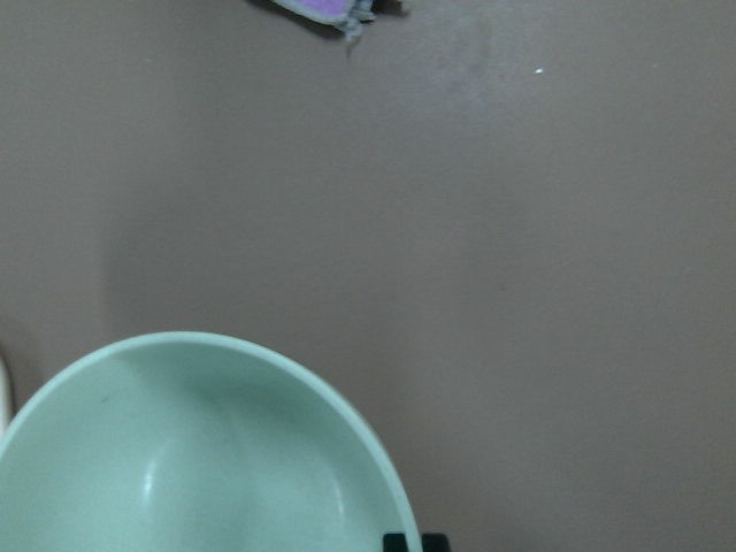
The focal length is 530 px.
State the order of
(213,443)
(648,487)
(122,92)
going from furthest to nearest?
(122,92) > (648,487) > (213,443)

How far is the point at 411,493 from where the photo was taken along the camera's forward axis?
0.970ft

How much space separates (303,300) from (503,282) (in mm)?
113

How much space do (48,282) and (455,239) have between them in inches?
9.54

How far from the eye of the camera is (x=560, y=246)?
0.957 feet

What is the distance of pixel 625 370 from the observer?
28.5 cm

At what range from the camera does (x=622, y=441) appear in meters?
0.282

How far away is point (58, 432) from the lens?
181mm

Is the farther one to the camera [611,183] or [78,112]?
[78,112]

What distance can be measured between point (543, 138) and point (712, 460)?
192 mm

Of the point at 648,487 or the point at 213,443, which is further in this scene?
the point at 648,487

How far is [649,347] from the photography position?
28.5cm

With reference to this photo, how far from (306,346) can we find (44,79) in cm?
22.7

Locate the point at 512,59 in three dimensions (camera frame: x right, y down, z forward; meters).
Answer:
(0.080, -0.120, 0.297)

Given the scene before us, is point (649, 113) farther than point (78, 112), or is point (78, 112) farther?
point (78, 112)

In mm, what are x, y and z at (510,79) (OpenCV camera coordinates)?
(78, -108, 297)

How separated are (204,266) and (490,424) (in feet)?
0.609

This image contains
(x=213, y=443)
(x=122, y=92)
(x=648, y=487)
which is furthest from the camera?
(x=122, y=92)

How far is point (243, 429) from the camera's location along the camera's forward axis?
210 mm

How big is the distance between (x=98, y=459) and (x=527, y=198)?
23.8 centimetres

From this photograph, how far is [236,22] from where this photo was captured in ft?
1.020

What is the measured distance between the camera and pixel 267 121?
0.308 meters

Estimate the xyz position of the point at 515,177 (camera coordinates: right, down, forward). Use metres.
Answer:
(0.081, -0.054, 0.295)
